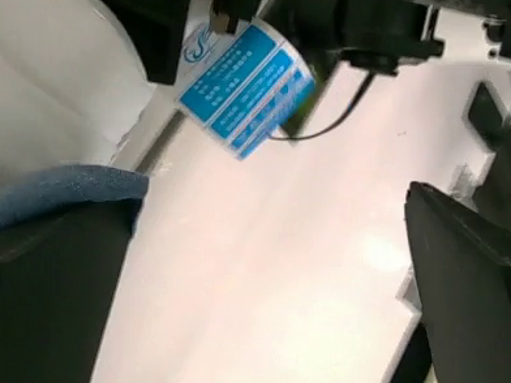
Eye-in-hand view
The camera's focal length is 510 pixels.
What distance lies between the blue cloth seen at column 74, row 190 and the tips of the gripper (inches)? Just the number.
2.1

